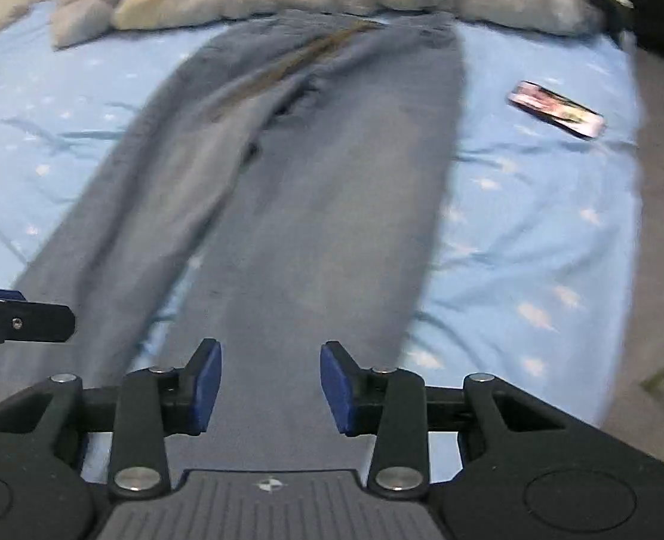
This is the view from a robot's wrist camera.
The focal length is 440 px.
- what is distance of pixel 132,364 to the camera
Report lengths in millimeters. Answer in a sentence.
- Pixel 132,364 sits 435 mm from the camera.
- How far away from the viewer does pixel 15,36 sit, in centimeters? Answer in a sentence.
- From where the picture was taken, pixel 15,36 is about 106.9 cm away.
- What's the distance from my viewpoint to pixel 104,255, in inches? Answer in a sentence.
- Measured from the camera, pixel 104,255 is 20.2 in away.
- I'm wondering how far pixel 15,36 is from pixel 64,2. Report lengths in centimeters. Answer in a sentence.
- The segment joining pixel 64,2 and pixel 15,36 has a length of 21.5 cm.
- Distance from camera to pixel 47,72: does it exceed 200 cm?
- nope
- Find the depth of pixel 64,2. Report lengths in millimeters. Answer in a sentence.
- The distance between the lens and pixel 64,2 is 1079 mm.
